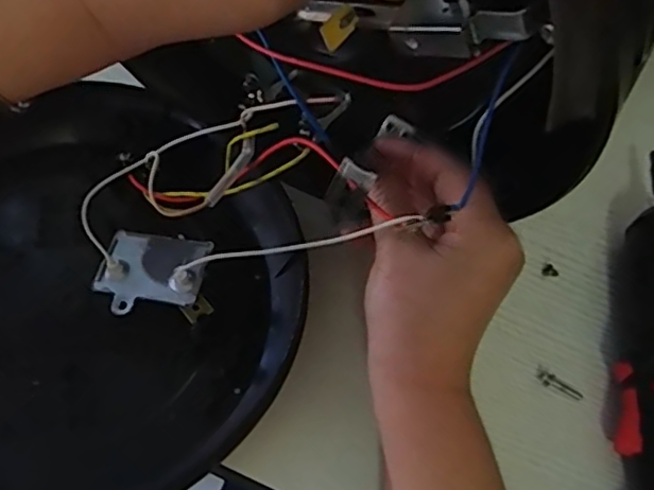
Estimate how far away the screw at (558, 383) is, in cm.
32.9
